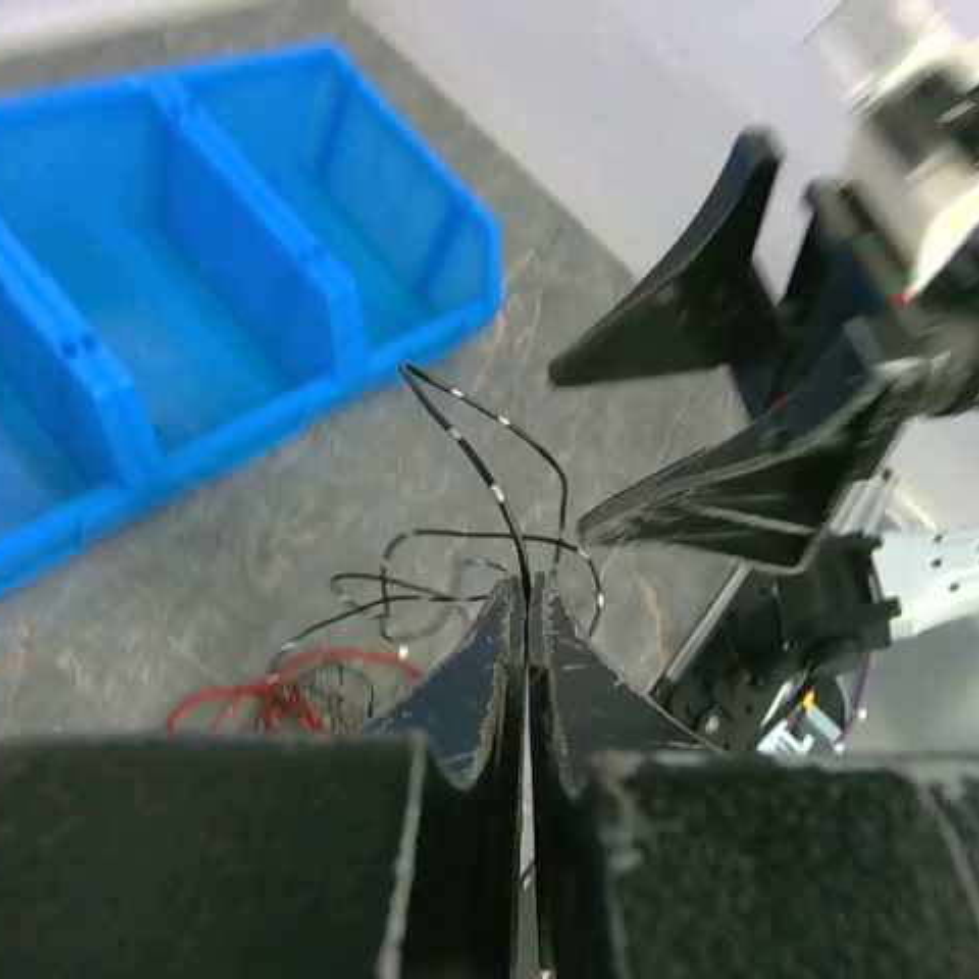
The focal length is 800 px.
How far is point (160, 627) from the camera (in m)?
0.473
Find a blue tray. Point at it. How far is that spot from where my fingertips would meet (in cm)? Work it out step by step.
Where the fingertips would meet: at (526, 596), depth ≈ 14.9 cm
Blue tray: at (139, 274), depth ≈ 57.3 cm
Forward = object depth − fingertip depth = 57.3 − 14.9 = 42.4 cm
Right of the fingertips ≈ -28.6 cm
Down from the fingertips ≈ -17.6 cm
Distance = √(forward² + right² + down²) = √(42.4² + (-28.6)² + (-17.6)²) = 54.1 cm
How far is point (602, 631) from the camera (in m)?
0.111
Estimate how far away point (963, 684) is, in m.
0.734
